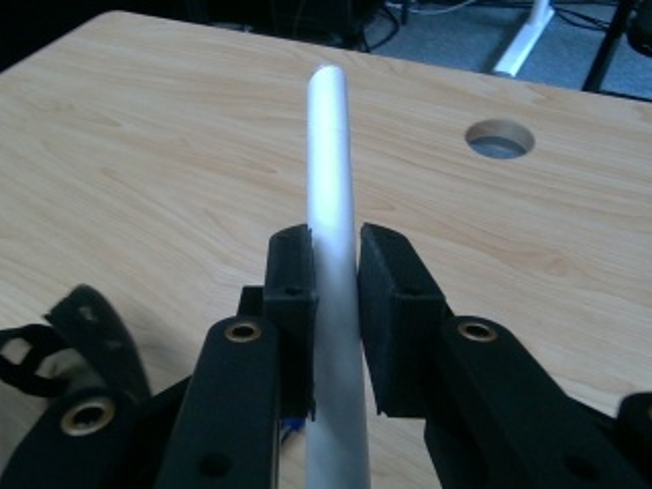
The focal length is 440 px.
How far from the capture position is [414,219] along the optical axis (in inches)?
12.01

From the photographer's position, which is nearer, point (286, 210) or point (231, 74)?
point (286, 210)

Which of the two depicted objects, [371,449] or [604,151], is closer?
[371,449]

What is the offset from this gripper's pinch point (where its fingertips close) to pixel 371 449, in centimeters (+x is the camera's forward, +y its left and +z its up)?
(10.0, -2.2, -9.1)

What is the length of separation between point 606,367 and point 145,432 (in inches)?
9.48

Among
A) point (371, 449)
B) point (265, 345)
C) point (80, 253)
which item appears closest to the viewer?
point (265, 345)

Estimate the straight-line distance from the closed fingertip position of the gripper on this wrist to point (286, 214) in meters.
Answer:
0.207

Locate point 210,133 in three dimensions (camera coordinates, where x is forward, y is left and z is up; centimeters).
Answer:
(38.7, 10.3, 9.9)

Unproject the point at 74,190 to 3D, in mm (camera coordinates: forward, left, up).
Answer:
(351, 209, 45)

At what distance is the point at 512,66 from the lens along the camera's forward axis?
1.415m

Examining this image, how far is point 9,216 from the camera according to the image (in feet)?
1.104

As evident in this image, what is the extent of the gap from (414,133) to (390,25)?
1.547m

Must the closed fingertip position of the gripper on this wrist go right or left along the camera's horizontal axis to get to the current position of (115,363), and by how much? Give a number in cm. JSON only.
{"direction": "left", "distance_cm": 8.7}

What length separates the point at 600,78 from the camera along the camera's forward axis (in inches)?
37.78

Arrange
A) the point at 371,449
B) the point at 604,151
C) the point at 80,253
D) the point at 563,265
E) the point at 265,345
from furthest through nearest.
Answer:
the point at 604,151 → the point at 80,253 → the point at 563,265 → the point at 371,449 → the point at 265,345

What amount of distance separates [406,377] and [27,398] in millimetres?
237

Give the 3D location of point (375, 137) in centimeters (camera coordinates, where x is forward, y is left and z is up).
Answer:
(36.4, -4.0, 8.7)

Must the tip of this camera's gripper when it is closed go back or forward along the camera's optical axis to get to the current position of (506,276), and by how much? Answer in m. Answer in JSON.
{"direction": "forward", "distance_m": 0.158}

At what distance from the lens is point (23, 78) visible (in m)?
0.488

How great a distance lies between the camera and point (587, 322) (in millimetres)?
248

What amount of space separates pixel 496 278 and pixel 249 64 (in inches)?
13.22

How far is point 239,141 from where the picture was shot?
37.5 cm

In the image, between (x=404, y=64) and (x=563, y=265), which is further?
(x=404, y=64)

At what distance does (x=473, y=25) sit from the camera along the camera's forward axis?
5.419 feet

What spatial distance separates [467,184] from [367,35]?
1540 millimetres

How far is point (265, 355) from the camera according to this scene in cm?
6.6
